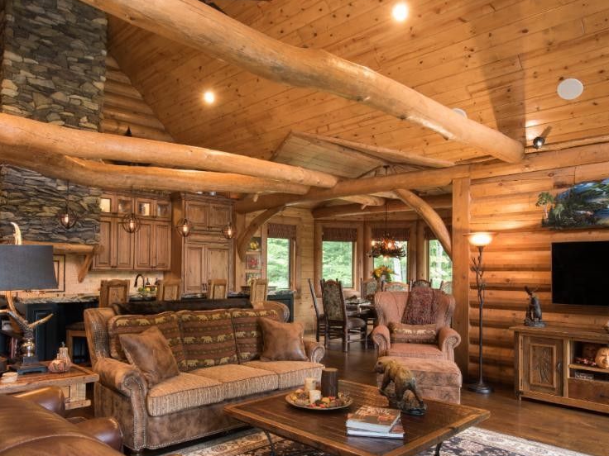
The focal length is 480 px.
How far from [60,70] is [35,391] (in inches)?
239

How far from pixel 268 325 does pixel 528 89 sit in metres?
3.43

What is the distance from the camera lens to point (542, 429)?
403 centimetres

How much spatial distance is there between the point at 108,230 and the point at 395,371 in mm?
6282

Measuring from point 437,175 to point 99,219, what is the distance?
515 cm

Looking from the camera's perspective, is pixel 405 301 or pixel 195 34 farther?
pixel 405 301

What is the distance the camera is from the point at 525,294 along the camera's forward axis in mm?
5561

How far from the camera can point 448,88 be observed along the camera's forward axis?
5.32 m

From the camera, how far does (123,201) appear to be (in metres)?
8.12

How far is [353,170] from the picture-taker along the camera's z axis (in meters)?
8.18

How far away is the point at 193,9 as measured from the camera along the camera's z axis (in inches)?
106

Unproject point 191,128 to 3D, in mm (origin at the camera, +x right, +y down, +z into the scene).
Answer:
(-1975, -1702, 8271)

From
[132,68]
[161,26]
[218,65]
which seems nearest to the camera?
[161,26]

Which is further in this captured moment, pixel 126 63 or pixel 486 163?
pixel 126 63

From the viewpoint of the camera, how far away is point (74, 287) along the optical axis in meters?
7.46

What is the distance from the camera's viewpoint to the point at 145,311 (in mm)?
3951

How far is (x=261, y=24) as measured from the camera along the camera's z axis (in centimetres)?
591

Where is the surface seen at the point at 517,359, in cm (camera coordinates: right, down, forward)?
(220, 139, 505)

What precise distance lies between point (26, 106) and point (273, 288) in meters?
5.93

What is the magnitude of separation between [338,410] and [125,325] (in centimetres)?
181

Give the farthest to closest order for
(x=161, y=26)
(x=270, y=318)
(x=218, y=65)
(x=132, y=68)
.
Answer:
(x=132, y=68) → (x=218, y=65) → (x=270, y=318) → (x=161, y=26)

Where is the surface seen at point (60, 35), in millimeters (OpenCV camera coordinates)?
(-3605, -2827, 7010)
